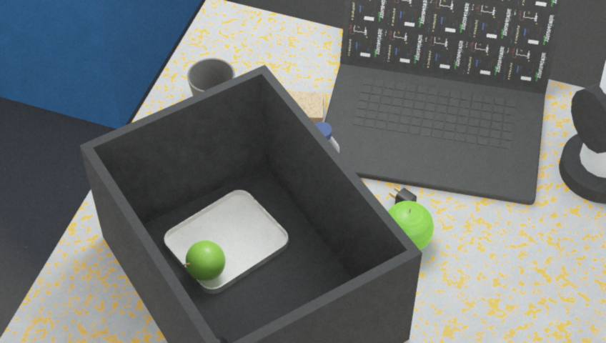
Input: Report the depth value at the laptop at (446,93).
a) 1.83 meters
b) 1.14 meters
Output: a) 1.83 meters
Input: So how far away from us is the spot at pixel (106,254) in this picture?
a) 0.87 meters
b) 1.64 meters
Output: b) 1.64 meters
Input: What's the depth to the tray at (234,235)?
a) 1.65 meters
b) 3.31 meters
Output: a) 1.65 meters
